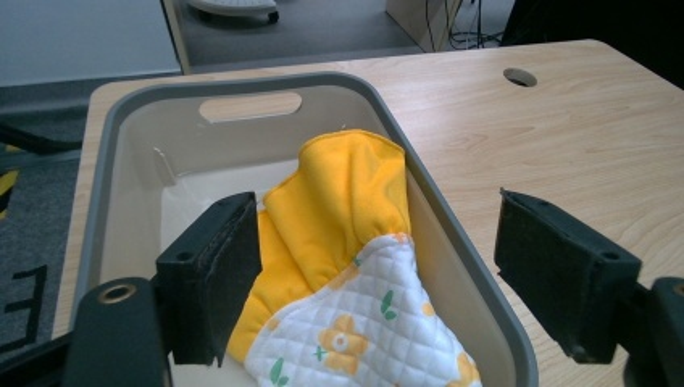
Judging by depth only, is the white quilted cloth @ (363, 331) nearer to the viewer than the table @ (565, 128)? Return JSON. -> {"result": true}
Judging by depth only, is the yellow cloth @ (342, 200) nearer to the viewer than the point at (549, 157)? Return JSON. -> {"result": true}
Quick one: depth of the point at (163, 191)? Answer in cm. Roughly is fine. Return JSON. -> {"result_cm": 30}
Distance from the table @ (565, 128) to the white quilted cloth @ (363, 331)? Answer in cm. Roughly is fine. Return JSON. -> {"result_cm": 39}
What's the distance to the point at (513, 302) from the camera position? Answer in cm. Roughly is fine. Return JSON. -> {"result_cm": 27}
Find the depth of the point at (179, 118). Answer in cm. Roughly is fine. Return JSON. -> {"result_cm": 28}
